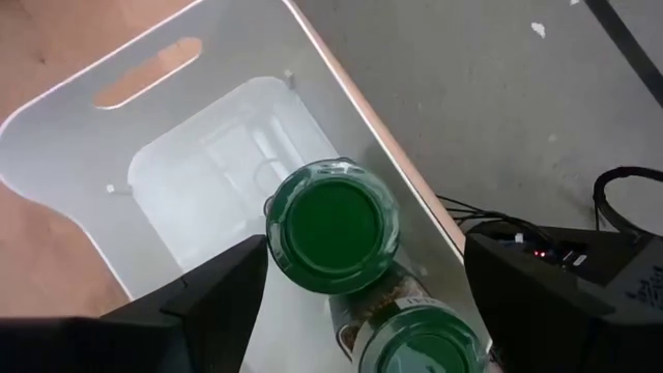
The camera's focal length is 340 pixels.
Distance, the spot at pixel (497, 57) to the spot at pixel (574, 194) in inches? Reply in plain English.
Measured in 3D, the distance from the spot at pixel (497, 57) to the spot at pixel (574, 194) is 20.3 in.
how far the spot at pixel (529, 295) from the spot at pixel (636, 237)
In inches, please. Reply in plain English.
The real-world distance between the spot at pixel (529, 295) and the spot at pixel (636, 237) is approximately 25.6 in.
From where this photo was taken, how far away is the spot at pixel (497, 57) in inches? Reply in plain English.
The spot at pixel (497, 57) appears at a camera distance of 43.2 in.
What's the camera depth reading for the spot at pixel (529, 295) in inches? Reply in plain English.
Seen from the camera, the spot at pixel (529, 295) lies at a depth of 2.9 in.
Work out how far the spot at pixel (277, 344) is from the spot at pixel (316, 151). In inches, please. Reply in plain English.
The distance of the spot at pixel (277, 344) from the spot at pixel (316, 151) is about 5.0 in.
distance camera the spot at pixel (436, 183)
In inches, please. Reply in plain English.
In this image, the depth of the spot at pixel (436, 183) is roughly 41.7 in.
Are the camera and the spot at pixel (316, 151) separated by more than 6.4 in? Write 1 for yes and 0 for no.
1
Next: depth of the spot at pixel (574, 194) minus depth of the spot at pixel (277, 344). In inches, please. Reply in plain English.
Behind the spot at pixel (277, 344), at a greater camera distance, sits the spot at pixel (574, 194), by 34.5 in.
